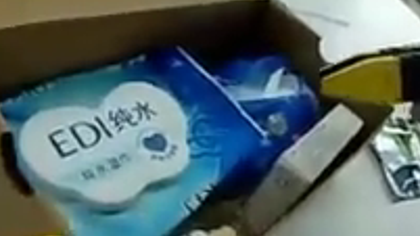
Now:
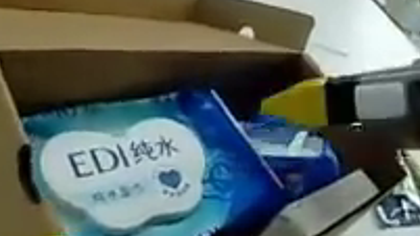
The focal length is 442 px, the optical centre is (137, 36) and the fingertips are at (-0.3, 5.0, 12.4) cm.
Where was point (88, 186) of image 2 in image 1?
[75, 165]
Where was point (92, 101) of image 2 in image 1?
[63, 74]
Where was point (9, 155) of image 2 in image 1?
out of view
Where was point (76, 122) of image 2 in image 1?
[48, 98]
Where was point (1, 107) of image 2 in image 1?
out of view
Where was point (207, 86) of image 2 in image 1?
[174, 43]
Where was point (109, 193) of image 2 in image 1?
[98, 168]
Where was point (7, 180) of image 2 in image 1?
out of view
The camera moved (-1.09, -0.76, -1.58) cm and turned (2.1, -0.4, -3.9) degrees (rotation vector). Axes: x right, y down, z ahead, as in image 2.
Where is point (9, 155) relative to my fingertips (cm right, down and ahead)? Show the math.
Same point in image 1: out of view, so can't triangulate
Depth ~ 19.3 cm
Right of the camera ~ -5.9 cm
Down from the camera ~ 5.5 cm
From the fingertips = (right, down, depth) - fingertips = (-5.9, 5.5, 19.3) - (-0.3, 5.0, 12.4) = (-5.6, 0.5, 6.9) cm
If I closed now, would that point be between the fingertips? no
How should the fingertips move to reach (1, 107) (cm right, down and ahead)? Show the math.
Same point in image 1: out of view, so can't triangulate
Depth ~ 19.8 cm
Right of the camera ~ -6.4 cm
Down from the camera ~ 3.3 cm
From the fingertips = (right, down, depth) - fingertips = (-6.4, 3.3, 19.8) - (-0.3, 5.0, 12.4) = (-6.1, -1.7, 7.4) cm
If I closed now, would that point be between the fingertips? no
